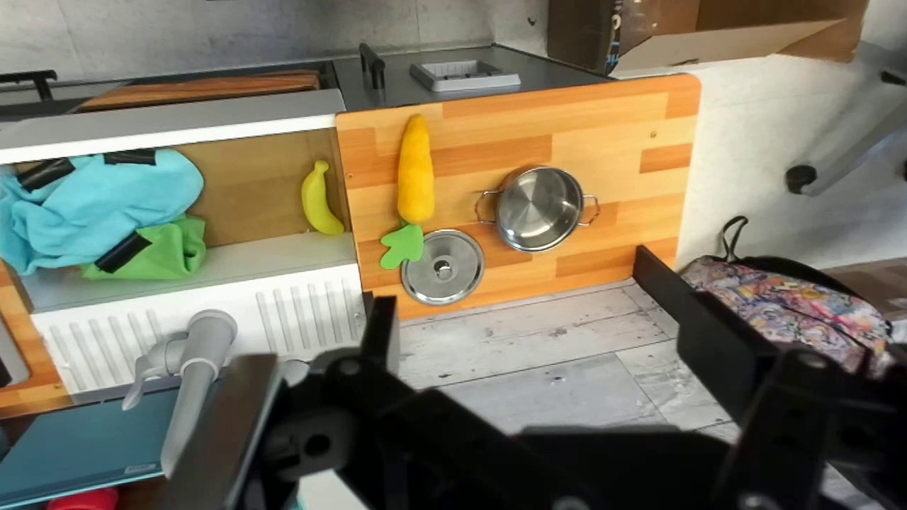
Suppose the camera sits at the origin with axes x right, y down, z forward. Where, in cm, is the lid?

(0.0, 3.4, 60.1)

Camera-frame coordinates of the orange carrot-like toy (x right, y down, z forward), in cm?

(-3.7, -8.5, 51.3)

